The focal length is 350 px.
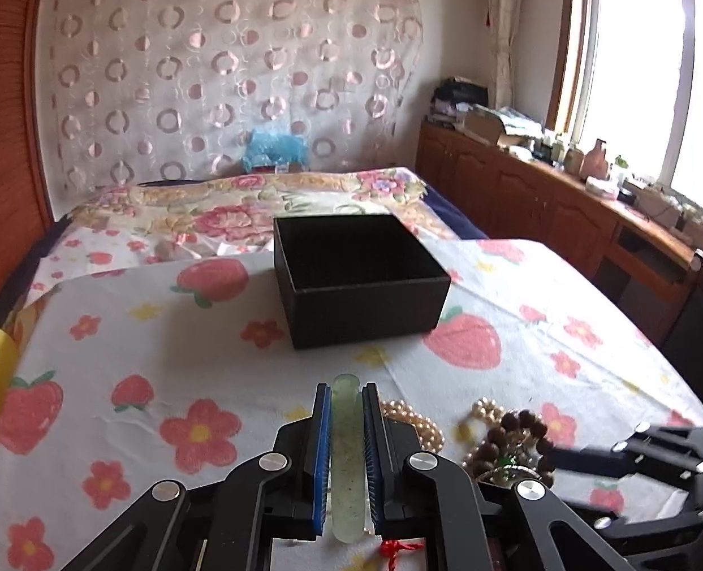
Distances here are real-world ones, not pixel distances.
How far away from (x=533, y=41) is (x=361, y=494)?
2451mm

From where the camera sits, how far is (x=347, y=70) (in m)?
1.84

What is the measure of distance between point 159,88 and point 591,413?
2201 millimetres

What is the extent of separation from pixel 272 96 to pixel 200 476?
2.11 metres

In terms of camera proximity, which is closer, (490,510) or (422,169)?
(490,510)

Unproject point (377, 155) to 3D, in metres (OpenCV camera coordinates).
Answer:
(0.174, -0.870, 2.216)

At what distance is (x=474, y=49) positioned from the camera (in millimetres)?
1944

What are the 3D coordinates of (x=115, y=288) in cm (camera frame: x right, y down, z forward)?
(-24.9, -0.1, 30.7)

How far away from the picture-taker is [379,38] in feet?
5.76

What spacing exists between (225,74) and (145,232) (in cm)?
123.5

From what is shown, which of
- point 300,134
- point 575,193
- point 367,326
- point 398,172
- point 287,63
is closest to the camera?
point 367,326

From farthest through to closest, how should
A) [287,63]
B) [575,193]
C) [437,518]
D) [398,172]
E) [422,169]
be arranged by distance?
1. [422,169]
2. [287,63]
3. [398,172]
4. [575,193]
5. [437,518]

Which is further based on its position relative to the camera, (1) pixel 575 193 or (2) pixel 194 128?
(2) pixel 194 128

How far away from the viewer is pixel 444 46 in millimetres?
1906

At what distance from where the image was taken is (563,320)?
0.34 meters

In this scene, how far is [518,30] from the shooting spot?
1.61m

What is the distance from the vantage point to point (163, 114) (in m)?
1.62

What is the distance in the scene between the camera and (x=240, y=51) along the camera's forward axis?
1.58m

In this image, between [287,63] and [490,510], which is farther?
[287,63]

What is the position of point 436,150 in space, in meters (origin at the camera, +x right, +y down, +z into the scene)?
(0.558, -0.894, 2.121)

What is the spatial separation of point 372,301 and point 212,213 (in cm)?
103.7

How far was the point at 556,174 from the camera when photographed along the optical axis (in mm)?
1365

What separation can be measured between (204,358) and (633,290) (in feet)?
6.08
